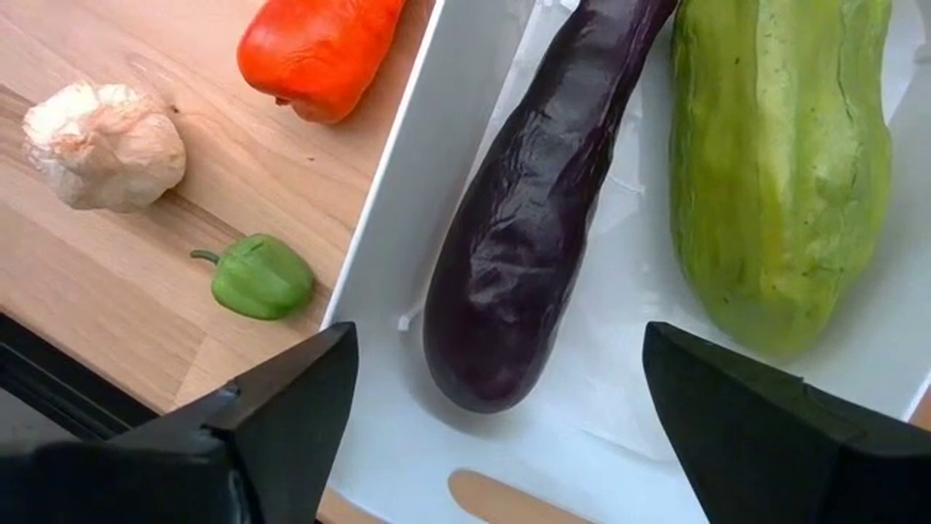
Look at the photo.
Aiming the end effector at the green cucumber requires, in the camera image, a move up.
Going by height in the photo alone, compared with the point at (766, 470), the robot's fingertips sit higher.
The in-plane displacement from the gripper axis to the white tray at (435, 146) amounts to 19mm left and 40mm up.
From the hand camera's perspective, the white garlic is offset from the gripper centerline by 40mm up.
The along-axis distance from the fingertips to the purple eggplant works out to 36mm.
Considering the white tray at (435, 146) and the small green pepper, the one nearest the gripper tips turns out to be the white tray.
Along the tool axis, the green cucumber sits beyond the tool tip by 23mm.
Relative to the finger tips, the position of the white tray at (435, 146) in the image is higher.
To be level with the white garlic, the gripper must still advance 59mm.
